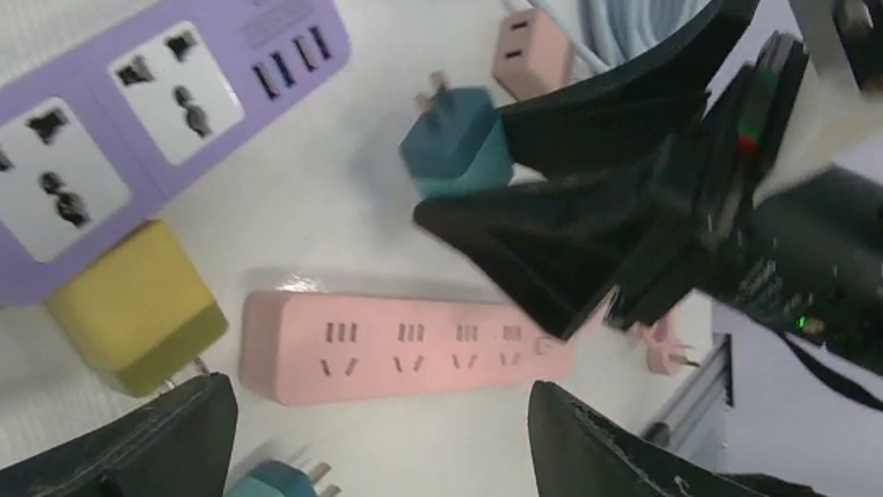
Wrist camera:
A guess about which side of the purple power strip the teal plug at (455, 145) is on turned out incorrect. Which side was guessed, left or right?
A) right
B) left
B
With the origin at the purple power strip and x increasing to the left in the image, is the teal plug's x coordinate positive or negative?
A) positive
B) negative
B
